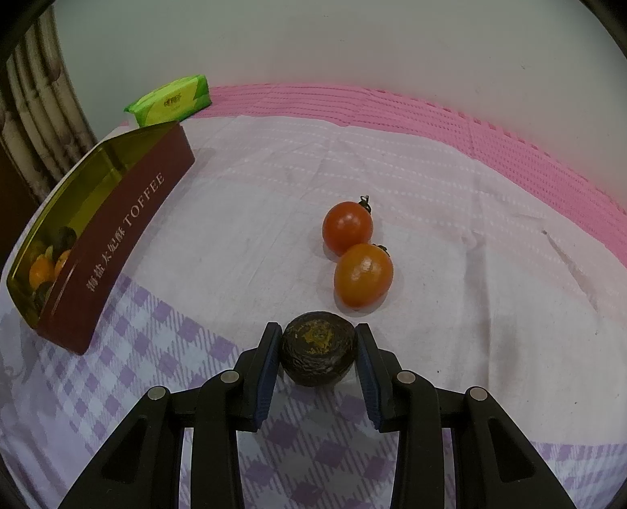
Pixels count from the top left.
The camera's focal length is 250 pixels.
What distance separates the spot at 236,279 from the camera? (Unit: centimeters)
15.0 cm
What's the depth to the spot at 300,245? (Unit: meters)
0.162 m
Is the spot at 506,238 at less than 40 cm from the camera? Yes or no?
Yes
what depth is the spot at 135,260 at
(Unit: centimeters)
16.5 cm
